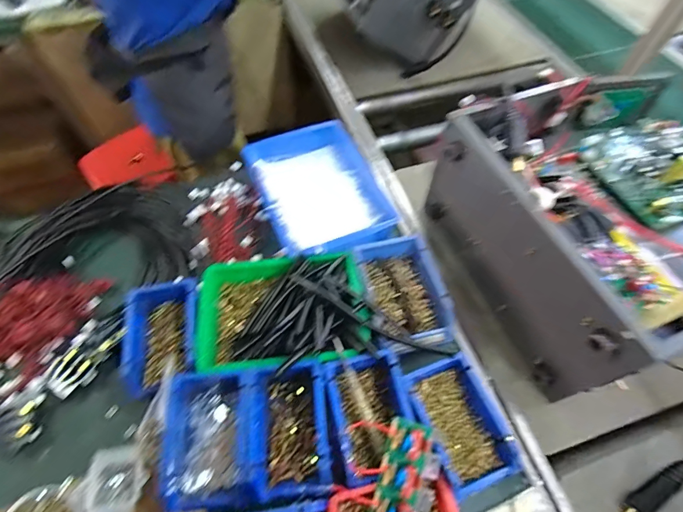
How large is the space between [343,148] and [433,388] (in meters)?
0.51

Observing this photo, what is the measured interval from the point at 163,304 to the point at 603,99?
2.681 ft

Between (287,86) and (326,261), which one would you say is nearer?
(326,261)

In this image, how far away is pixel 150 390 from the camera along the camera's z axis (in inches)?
21.24

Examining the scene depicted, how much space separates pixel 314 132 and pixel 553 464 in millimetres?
725

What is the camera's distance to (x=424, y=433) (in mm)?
466

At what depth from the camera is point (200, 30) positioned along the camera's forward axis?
82.2 centimetres

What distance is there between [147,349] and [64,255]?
0.889ft

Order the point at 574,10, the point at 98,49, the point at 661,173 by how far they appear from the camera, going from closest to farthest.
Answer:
the point at 661,173
the point at 98,49
the point at 574,10

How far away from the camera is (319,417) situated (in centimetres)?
48.2

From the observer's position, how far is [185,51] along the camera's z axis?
0.83 meters

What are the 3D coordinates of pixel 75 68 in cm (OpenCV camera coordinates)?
(-84.1, -59.2, 119.0)

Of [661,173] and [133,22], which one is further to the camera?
[133,22]

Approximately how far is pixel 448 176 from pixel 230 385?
486 mm

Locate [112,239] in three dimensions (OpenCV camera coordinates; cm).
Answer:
(-43.6, -3.2, 71.8)

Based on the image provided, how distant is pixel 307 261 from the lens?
0.60 metres

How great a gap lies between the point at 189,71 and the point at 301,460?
845 millimetres

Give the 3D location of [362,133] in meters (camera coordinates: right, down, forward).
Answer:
(0.053, -0.307, 0.941)

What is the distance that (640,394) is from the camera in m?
0.60

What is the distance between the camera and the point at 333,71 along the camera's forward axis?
103.7 centimetres

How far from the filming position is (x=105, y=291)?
65.6 centimetres

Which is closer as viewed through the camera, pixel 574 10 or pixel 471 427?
pixel 471 427

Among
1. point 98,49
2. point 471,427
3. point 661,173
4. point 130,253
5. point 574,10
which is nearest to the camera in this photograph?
point 471,427
